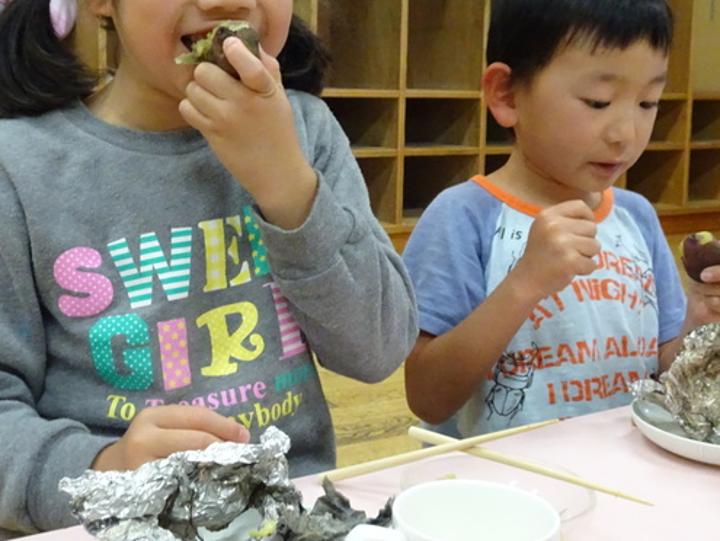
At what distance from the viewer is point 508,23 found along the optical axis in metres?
1.09

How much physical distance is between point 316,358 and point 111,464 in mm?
310

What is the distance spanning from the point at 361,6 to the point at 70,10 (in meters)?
2.78

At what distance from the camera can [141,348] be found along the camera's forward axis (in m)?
0.77

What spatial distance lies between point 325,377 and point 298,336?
133 centimetres

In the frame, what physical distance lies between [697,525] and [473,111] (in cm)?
315

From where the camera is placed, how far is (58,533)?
1.74 feet

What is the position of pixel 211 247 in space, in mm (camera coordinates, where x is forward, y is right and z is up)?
(806, -126, 20)

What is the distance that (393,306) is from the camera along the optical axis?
787mm

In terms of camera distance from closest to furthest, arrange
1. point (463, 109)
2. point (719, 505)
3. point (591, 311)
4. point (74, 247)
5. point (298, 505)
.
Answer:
point (298, 505)
point (719, 505)
point (74, 247)
point (591, 311)
point (463, 109)

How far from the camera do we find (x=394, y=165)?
11.3 feet

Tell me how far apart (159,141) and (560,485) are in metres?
0.44

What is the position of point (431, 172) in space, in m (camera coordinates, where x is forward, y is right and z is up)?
(3.85, 0.28, 0.40)

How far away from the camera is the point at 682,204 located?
14.0 feet

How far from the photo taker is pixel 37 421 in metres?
0.69

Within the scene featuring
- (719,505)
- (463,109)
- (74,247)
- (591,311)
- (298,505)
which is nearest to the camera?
(298,505)

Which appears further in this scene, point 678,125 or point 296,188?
point 678,125

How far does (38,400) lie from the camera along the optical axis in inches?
30.7

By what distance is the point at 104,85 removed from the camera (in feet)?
2.92

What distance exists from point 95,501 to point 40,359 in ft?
1.13

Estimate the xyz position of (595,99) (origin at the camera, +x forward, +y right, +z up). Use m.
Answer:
(1.02, 0.25, 0.18)

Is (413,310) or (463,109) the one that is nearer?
(413,310)

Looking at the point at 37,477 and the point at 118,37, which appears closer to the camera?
the point at 37,477
